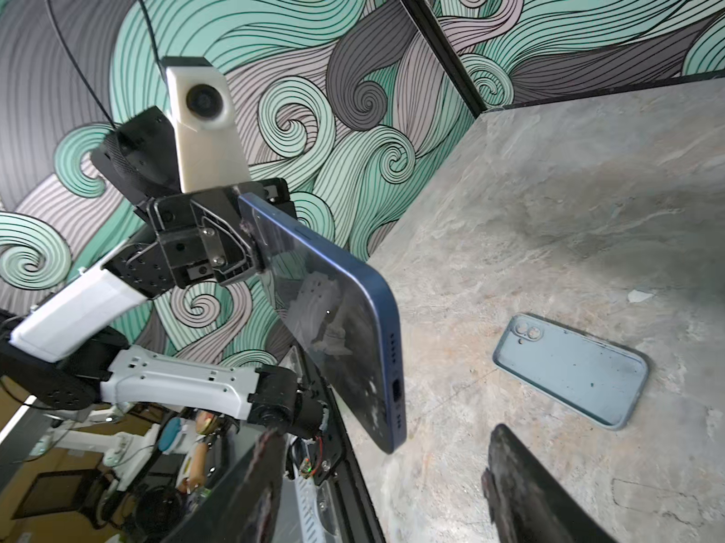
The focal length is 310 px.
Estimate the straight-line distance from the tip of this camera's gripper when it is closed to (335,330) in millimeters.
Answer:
38

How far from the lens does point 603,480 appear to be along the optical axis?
259 mm

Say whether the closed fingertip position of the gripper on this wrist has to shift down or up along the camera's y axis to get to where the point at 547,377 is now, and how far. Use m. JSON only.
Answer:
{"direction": "down", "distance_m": 0.064}

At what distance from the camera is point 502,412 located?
0.35 m

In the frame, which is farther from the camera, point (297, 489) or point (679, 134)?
point (297, 489)

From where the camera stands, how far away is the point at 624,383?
0.923 ft

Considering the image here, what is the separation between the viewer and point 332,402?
0.60 m

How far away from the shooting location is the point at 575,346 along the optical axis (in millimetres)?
330

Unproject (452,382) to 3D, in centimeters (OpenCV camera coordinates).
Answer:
(12.9, 14.7, 42.5)

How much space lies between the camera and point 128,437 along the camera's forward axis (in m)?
1.20

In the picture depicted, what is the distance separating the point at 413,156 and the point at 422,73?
0.19 metres

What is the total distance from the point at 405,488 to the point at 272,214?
1.288ft

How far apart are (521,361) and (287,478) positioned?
1.514ft

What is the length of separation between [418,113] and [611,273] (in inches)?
24.16

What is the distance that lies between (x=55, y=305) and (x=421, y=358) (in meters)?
0.47

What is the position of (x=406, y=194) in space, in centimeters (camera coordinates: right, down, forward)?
(12.8, -20.2, 85.0)

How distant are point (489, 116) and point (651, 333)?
0.63 meters

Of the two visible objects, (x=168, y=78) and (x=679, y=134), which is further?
(x=679, y=134)

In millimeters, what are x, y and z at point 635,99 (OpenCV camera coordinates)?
(430, -255, 447)

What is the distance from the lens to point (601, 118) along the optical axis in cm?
47.7

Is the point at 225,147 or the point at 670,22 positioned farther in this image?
the point at 670,22

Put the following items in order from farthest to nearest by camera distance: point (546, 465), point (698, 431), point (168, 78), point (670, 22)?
point (670, 22), point (546, 465), point (698, 431), point (168, 78)

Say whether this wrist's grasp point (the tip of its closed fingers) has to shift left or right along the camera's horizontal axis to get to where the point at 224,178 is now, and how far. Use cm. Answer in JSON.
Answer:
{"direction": "left", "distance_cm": 11.1}

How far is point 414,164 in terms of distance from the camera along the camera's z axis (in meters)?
0.83

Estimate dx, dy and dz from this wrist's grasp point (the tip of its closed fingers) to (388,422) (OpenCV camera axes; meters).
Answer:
(0.003, -0.002, 0.008)

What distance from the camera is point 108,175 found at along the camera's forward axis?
288 mm

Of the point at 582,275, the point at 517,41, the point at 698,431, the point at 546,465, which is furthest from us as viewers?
the point at 517,41
